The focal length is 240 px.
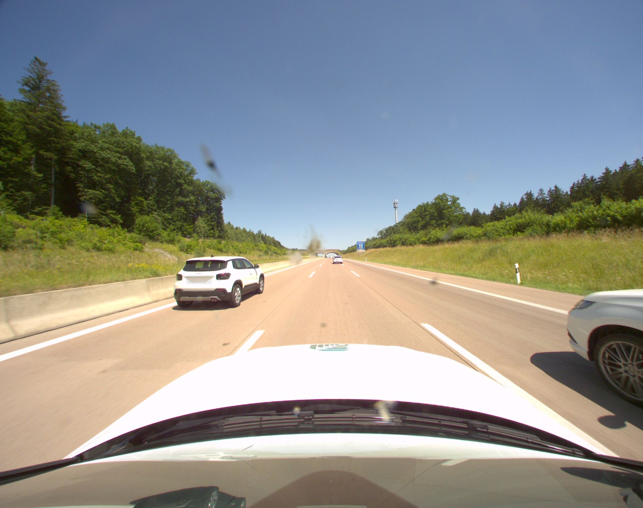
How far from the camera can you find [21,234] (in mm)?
29447

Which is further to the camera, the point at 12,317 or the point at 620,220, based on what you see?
the point at 620,220

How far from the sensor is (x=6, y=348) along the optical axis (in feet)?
13.6

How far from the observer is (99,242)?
3896 cm

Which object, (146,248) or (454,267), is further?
(146,248)

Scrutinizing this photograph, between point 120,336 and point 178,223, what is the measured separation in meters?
84.8

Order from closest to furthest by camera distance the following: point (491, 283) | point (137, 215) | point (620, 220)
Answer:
point (491, 283)
point (620, 220)
point (137, 215)

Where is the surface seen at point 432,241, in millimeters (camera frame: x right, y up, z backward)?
(19866, 1929, -44820)

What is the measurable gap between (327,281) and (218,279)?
8.27m

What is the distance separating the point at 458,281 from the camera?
13.1 meters

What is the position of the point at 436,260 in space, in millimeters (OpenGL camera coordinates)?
(13249, -884, -28731)

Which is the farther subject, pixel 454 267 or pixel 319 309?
pixel 454 267

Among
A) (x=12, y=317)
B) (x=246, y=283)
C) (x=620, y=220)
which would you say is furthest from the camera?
(x=620, y=220)

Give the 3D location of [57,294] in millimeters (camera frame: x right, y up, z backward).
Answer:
(-6162, -946, -5515)

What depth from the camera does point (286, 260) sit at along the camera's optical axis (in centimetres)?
3521

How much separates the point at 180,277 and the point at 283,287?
22.9ft

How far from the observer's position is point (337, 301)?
787 cm

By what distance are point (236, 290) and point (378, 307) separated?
4235mm

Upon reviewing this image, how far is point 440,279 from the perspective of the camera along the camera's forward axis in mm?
13850

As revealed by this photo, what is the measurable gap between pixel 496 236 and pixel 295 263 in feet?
95.7

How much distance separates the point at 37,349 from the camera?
404 cm

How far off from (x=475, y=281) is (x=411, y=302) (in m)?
7.48

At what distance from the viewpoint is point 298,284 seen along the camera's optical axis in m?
12.8
